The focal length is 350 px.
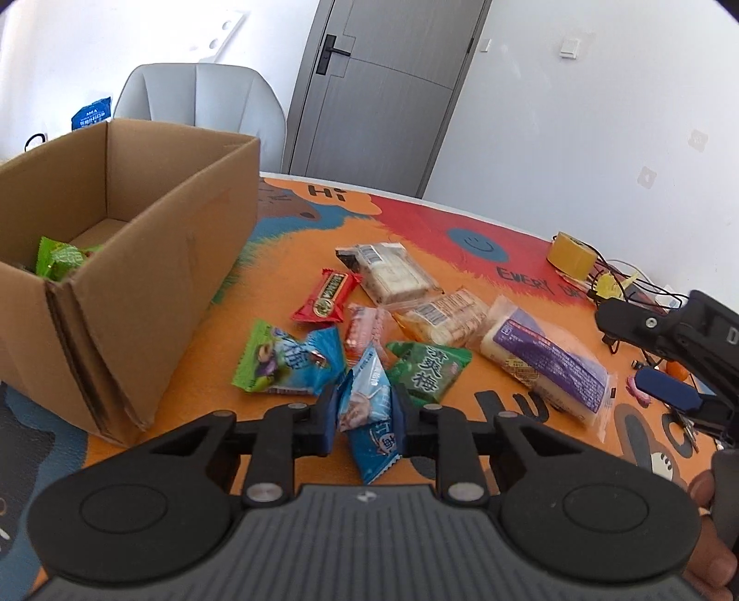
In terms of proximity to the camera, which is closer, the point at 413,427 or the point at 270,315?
the point at 413,427

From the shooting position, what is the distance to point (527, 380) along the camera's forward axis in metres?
0.234

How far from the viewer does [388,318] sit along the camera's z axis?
0.748ft

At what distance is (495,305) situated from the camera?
263 millimetres

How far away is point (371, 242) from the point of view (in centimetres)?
35.9

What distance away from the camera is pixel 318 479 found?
14.7 cm

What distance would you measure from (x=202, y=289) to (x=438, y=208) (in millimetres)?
436

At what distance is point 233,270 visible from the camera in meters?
0.257

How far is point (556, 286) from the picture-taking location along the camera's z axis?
0.424m

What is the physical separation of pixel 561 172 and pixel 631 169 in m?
0.290

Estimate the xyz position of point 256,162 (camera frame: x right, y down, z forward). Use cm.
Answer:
(-7.7, -10.5, 22.2)

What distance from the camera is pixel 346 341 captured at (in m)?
0.203

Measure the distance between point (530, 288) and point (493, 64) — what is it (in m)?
1.543

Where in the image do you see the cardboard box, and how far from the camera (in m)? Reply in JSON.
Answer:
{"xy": [139, 287], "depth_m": 0.107}

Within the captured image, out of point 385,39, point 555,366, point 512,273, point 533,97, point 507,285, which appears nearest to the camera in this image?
point 555,366

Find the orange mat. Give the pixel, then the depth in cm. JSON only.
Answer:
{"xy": [287, 264], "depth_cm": 28.3}

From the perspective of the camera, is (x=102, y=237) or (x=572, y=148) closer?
(x=102, y=237)

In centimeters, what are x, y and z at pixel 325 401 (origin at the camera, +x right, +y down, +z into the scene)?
(-1.3, 3.1, 11.3)

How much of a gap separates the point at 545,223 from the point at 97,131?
1181 mm
